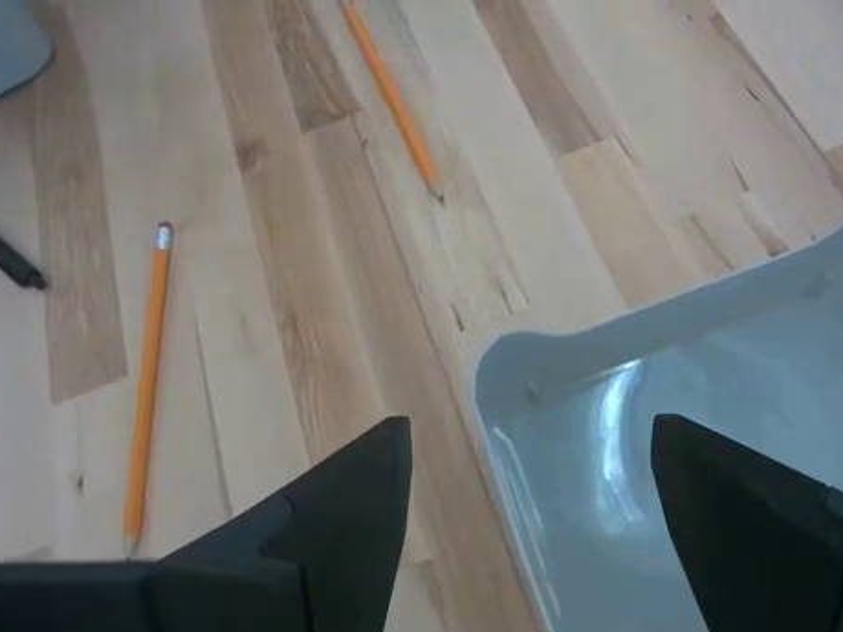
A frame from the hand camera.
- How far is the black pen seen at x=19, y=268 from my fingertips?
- 37.9 cm
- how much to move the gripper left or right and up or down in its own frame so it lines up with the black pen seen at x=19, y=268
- Left 28.4 cm; down 3.2 cm
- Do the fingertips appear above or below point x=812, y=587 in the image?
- Above
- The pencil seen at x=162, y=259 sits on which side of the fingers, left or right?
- Left
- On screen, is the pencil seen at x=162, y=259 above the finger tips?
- Yes
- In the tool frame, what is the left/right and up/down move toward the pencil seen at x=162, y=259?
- Left 19.2 cm; down 2.5 cm
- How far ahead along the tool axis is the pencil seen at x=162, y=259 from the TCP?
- 24.2 cm
